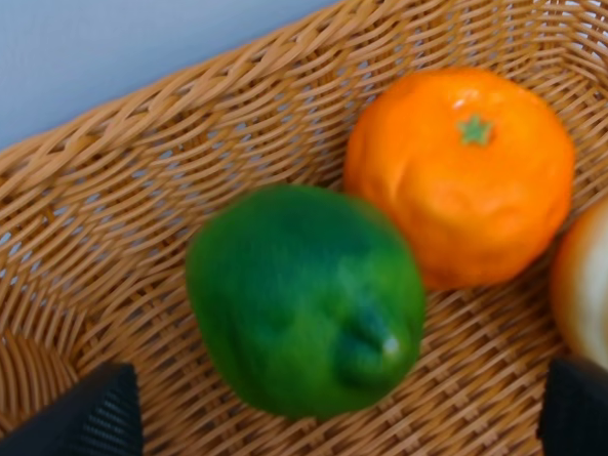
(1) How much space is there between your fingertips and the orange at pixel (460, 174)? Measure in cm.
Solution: 7 cm.
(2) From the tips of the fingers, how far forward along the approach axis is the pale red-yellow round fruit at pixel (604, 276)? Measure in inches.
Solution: 2 in.
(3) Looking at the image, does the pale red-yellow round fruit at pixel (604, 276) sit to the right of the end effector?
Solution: Yes.
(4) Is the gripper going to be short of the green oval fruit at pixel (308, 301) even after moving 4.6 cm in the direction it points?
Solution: No.
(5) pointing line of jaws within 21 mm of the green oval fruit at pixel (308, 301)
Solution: Yes.
